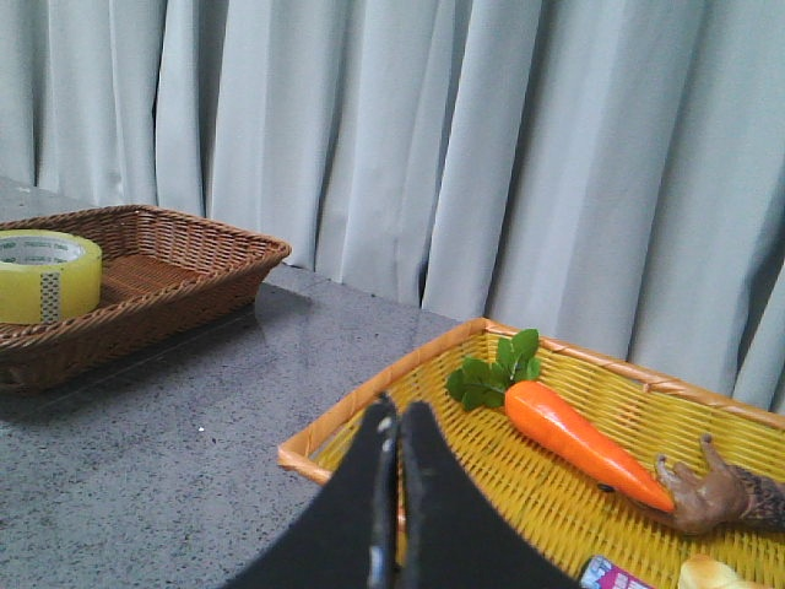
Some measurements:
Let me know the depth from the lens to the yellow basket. 47.4 centimeters
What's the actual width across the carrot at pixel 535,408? 3.0 centimeters
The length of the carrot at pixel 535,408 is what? 13.9 centimeters
